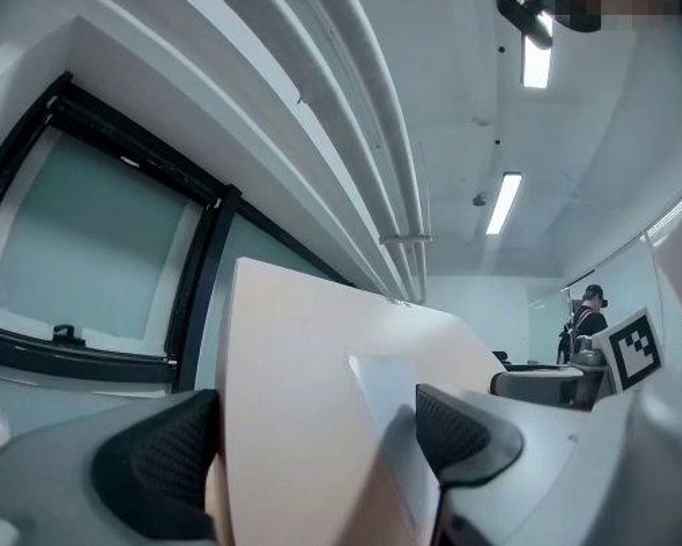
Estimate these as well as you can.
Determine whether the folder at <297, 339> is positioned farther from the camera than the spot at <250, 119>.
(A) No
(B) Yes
A
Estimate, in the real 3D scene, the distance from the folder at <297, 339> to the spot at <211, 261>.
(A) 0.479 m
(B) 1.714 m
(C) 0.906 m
C
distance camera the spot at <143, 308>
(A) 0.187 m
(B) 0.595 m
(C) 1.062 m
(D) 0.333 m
B
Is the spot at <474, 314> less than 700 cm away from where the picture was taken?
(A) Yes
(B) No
A
